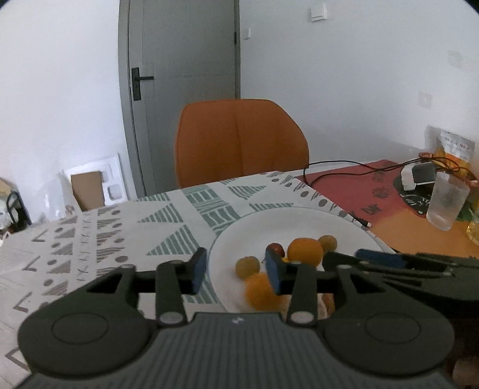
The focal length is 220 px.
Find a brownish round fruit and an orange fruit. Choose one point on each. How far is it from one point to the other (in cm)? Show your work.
Brownish round fruit: at (247, 266), depth: about 23.6 cm
Orange fruit: at (305, 250), depth: about 24.1 cm
Offset in the image plane: about 6.8 cm
Depth offset = 24.1 - 23.6 = 0.5 cm
Distance = sqrt(offset in the image plane^2 + depth offset^2) = sqrt(6.8^2 + 0.5^2) = 6.8 cm
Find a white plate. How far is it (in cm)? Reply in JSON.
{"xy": [248, 237], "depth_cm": 28.3}
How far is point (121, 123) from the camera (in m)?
1.342
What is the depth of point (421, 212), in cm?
36.9
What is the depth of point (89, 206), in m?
1.388
